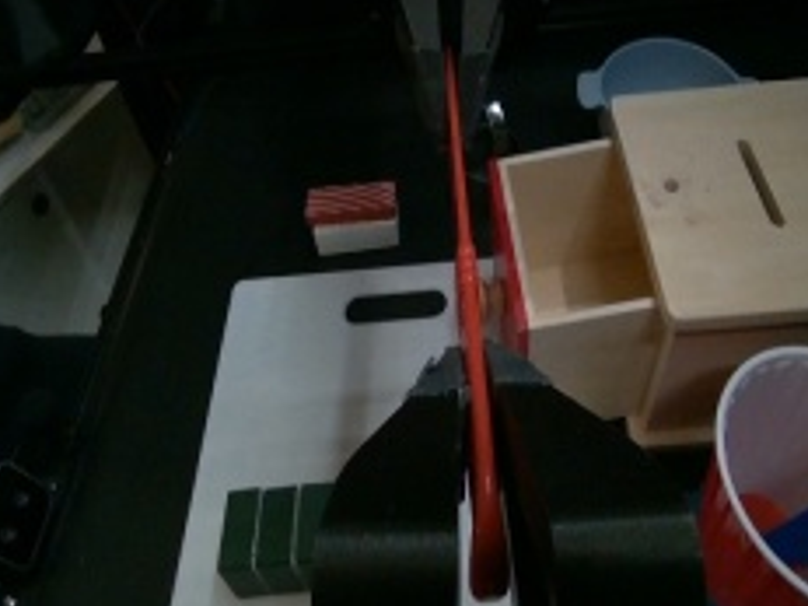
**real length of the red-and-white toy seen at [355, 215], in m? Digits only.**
0.070

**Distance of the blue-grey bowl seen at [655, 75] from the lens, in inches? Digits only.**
20.5

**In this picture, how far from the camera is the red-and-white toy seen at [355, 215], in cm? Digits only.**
43.3

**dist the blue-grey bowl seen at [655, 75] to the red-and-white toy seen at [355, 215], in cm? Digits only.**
30.8

